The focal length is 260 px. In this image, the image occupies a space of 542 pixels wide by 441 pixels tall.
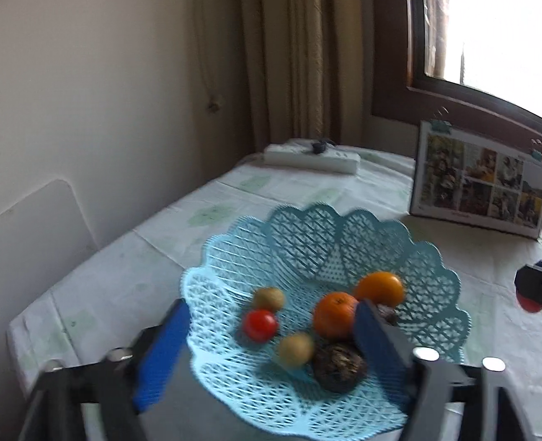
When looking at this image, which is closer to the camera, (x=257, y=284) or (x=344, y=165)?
(x=257, y=284)

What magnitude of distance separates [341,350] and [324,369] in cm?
1.8

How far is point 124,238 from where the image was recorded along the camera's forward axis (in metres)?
0.319

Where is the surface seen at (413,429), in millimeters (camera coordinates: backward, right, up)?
(-38, 34, -48)

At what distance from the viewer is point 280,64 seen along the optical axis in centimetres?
68.6

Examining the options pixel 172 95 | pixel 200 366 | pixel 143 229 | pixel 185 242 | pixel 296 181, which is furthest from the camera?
pixel 172 95

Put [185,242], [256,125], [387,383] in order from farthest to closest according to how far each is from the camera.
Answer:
1. [256,125]
2. [185,242]
3. [387,383]

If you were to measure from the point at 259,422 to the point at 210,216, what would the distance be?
0.952 ft

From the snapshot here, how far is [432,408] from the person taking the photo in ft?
0.142

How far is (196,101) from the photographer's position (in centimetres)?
67.5

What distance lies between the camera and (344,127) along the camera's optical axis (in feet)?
2.409

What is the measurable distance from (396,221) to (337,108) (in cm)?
59.9

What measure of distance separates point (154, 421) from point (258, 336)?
0.351 feet

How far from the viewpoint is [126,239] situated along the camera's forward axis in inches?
12.41

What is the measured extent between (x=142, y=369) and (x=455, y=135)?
0.426m

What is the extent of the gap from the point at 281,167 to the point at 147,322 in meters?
0.372

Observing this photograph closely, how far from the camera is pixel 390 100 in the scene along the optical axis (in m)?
0.702

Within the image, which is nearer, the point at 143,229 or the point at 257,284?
the point at 257,284

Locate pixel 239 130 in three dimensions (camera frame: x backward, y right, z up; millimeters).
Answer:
(-846, -107, 309)

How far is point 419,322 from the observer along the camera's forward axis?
0.570ft

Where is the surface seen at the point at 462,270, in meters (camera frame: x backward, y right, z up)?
(-0.244, 0.232, -0.056)

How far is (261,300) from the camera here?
0.668 feet

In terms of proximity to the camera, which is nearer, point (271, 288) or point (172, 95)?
point (271, 288)
